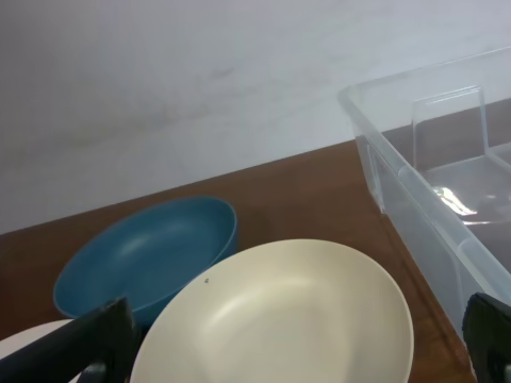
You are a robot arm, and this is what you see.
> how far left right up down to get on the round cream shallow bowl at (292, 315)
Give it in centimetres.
left: 1.0 centimetres, down: 16.6 centimetres
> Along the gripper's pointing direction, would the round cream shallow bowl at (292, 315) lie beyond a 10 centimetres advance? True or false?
true
